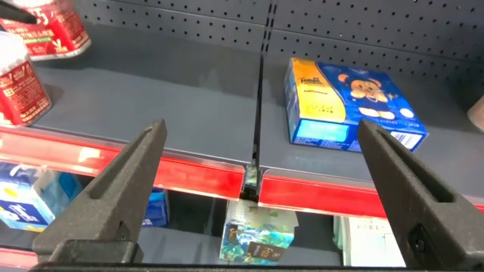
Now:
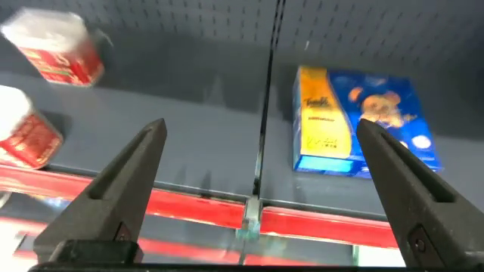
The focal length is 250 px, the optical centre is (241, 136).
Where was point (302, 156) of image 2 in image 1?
[301, 120]
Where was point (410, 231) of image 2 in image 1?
on the gripper
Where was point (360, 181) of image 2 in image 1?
[354, 154]
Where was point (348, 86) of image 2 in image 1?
[335, 72]
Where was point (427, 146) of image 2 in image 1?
[412, 116]
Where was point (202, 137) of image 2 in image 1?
[199, 112]
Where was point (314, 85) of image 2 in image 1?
[305, 69]
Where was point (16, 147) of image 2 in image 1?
[3, 91]
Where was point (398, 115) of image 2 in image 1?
[382, 94]
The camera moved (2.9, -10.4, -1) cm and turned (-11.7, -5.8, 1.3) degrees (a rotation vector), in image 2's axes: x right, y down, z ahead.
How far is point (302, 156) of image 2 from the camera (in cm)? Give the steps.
Match in image 1: (301, 120)
Lens distortion: small
Without the rotation = (301, 120) rotated by (11.7, 5.8, -1.3) degrees = (330, 64)
Shift in y = 64 - 156 = -92 px
Pixels from centre = 64 - 136 = -72 px
Depth = (focal length * move down - pixels from centre * move ahead) / shift = (250 * (-10.4) - (-72) * (-1)) / (-92) = (-2600 - 72) / (-92) = -2672 / (-92) = 29.0 cm
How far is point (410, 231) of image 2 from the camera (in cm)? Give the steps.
Match in image 1: it moves with the camera, so can't triangulate
Estimated depth: about 8.3 cm
